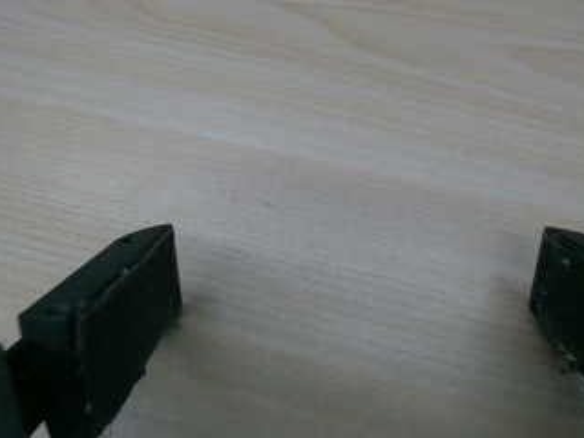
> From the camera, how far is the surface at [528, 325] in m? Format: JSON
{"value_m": 0.096}
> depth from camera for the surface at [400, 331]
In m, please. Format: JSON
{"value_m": 0.098}
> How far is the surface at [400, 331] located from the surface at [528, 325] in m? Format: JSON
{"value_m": 0.033}
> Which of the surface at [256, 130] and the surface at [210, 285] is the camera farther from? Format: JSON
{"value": "surface at [256, 130]"}
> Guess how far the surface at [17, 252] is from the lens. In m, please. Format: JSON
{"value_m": 0.115}
